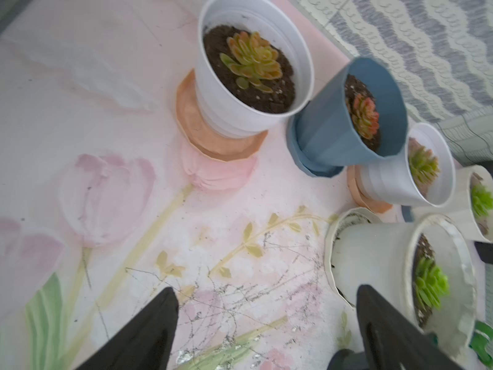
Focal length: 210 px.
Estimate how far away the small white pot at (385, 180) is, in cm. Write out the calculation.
Actual size ≈ 14.3 cm
Edge pixels: (381, 200), (449, 150)
Size in the image = √((449 − 381)² + (200 − 150)²) = 84 px
Distance = focal length × actual size ÷ size in the image = 210 × 14.3 ÷ 84 = 35.8 cm
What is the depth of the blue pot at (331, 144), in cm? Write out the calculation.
Actual size ≈ 16.4 cm
Edge pixels: (296, 128), (402, 99)
Size in the image = √((402 − 296)² + (128 − 99)²) = 110 px
Distance = focal length × actual size ÷ size in the image = 210 × 16.4 ÷ 110 = 31.3 cm
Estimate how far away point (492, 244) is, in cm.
58.5
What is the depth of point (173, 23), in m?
0.29
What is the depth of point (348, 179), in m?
0.41
